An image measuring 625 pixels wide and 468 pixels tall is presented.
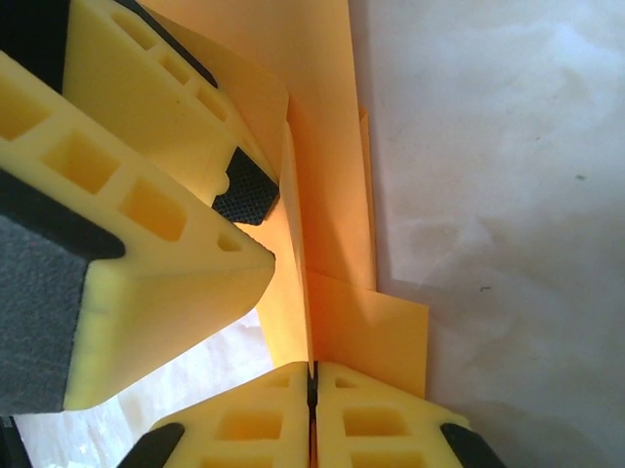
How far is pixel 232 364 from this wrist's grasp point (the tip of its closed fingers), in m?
0.041

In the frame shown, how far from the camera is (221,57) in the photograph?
0.107 m

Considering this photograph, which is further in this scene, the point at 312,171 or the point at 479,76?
the point at 312,171

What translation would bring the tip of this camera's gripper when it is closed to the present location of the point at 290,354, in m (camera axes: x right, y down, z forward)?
(-0.007, -0.004, 0.009)

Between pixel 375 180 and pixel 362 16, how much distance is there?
37 millimetres

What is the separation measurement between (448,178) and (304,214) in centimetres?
3.7

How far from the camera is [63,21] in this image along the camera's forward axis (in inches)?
3.15

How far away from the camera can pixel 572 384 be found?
61mm

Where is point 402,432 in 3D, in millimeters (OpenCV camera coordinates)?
(16, 34, 67)

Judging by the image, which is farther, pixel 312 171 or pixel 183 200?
pixel 312 171

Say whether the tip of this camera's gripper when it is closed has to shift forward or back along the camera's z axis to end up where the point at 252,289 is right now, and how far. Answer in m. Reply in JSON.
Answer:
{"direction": "back", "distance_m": 0.017}

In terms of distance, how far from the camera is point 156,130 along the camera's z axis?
9.3cm

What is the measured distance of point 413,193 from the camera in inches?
3.10

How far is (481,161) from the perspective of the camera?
6.9cm

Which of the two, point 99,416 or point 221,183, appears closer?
point 221,183

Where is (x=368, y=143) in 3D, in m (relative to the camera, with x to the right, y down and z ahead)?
(0.012, -0.021, 0.086)

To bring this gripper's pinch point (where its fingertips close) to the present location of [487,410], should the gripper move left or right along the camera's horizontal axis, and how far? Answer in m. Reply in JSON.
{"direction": "right", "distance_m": 0.032}

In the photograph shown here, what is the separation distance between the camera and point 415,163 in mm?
78

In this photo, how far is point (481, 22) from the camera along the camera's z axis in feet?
0.224

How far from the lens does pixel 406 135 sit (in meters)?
0.079

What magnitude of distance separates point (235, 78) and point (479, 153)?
0.229 ft

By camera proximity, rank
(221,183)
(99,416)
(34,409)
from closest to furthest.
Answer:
(34,409)
(221,183)
(99,416)

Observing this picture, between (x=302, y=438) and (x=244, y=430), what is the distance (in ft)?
0.054

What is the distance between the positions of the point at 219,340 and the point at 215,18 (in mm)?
103

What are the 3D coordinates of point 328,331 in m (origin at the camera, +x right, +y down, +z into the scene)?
(0.004, 0.023, 0.093)

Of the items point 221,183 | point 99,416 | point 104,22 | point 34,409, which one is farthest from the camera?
point 99,416
